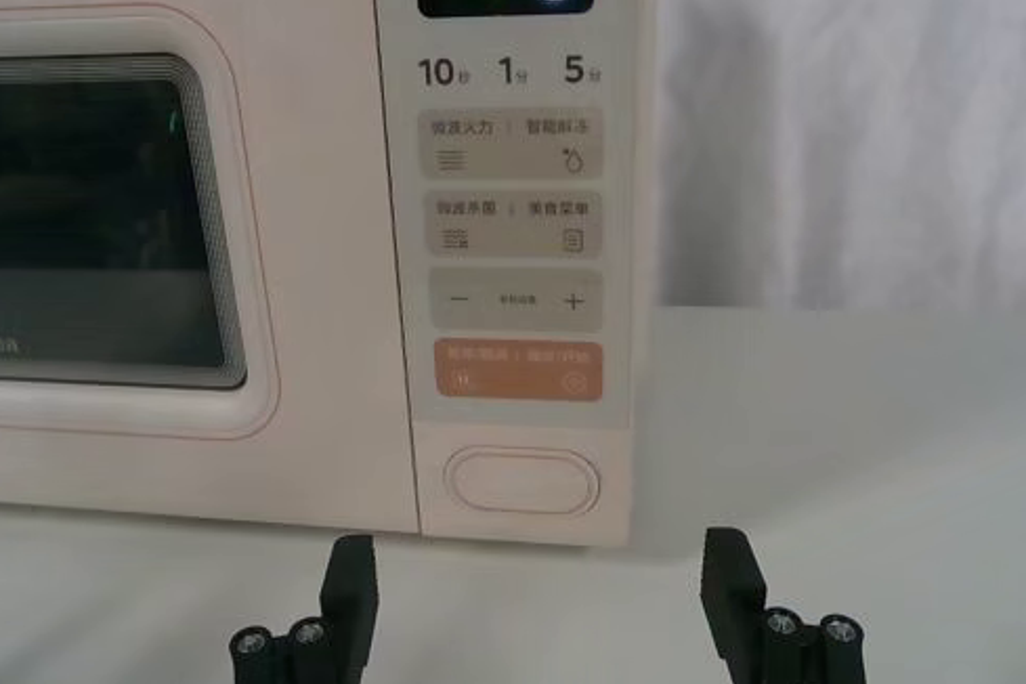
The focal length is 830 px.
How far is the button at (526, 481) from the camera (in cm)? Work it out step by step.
Physical span ~ 5.7 cm
Opposite edges: (445, 478), (598, 484)
Span in the image = sqrt((598 - 445)**2 + (484 - 478)**2) = 153 px
Distance = focal length * physical span / span in the image = 830 * 5.7 / 153 = 30.9 cm
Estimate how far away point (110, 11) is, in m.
0.264
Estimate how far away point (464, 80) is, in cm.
25.7
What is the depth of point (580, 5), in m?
0.243
